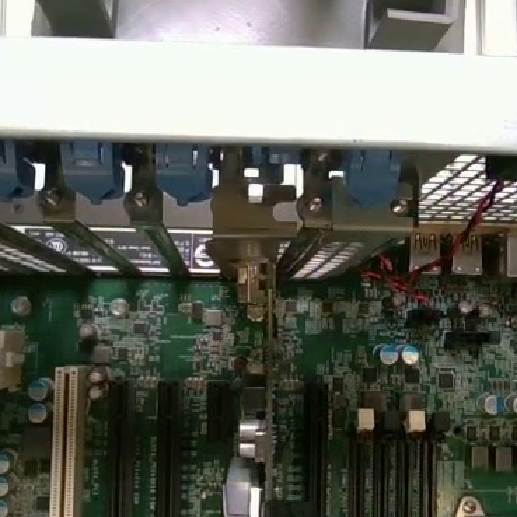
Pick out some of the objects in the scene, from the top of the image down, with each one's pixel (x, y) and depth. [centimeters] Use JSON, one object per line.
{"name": "blue plastic clip", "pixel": [93, 170], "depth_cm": 11.6}
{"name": "blue plastic clip", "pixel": [182, 171], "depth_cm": 11.6}
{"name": "blue plastic clip", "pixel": [371, 175], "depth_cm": 11.7}
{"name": "blue capacitor", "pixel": [41, 388], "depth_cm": 22.7}

